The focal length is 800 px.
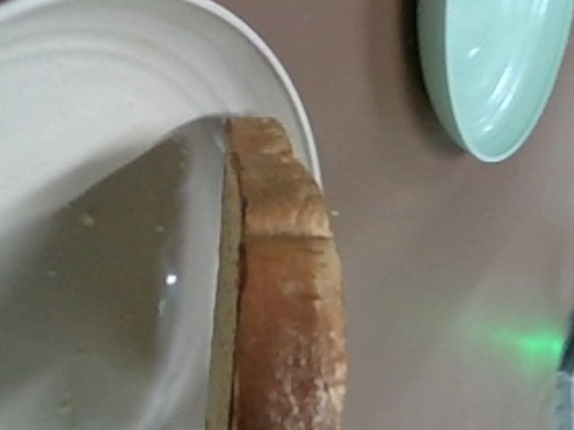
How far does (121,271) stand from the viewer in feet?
0.813

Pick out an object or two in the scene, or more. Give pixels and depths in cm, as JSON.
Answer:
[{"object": "toast slice", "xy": [283, 338], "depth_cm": 13.0}]

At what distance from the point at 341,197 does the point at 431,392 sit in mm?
212

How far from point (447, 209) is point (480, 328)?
14.4 cm

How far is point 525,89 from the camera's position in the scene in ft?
1.616

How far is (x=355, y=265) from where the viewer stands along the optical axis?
390mm

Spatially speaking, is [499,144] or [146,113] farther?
[499,144]

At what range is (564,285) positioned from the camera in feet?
2.559

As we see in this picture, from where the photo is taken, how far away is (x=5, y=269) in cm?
21.2

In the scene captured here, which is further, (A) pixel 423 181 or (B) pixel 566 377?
(B) pixel 566 377

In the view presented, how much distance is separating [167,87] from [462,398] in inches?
16.33

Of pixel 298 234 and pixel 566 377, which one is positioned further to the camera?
pixel 566 377

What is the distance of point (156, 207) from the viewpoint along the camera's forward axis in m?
0.254

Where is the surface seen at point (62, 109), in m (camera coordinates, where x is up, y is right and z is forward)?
(0.028, -0.059, 0.213)

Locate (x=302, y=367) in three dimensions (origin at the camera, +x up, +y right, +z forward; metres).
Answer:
(-0.024, 0.003, 0.128)

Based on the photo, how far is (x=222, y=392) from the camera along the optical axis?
0.190 m

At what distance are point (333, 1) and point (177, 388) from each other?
0.533 feet

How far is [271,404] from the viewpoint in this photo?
127mm
